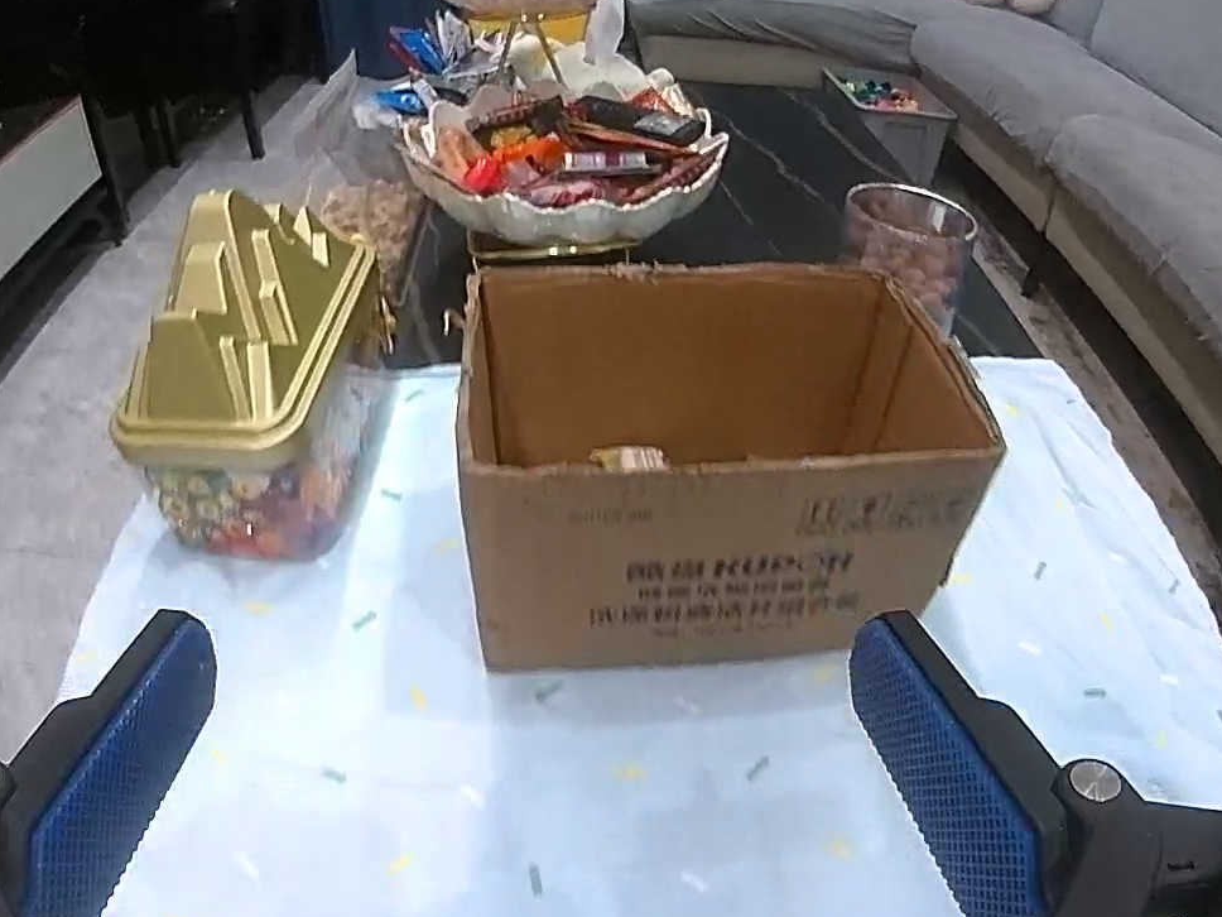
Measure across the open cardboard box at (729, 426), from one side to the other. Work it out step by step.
Real size ~ 20.4 cm
Edge pixels: (725, 267), (737, 660)
Size in pixels = sqrt((737 - 725)**2 + (660 - 267)**2) = 393 px
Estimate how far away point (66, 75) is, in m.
1.47
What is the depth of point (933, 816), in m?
0.08
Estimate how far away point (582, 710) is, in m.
0.37
